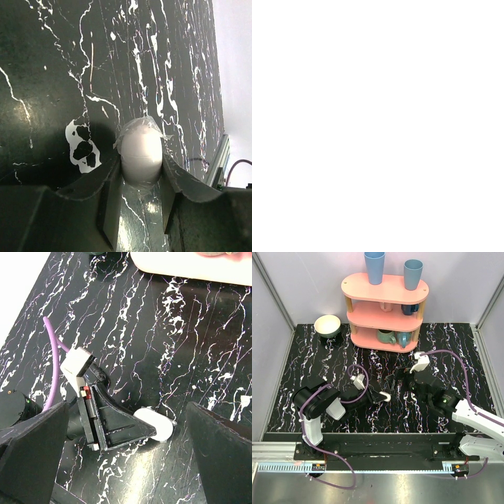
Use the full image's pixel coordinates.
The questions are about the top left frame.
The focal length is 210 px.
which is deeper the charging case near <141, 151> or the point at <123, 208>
point at <123, 208>
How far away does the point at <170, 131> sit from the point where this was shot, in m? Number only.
0.263
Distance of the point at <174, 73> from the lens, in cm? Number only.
28.3
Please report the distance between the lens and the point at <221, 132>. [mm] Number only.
587
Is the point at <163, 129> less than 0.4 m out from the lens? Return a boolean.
True
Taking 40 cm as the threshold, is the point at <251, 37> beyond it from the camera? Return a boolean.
True
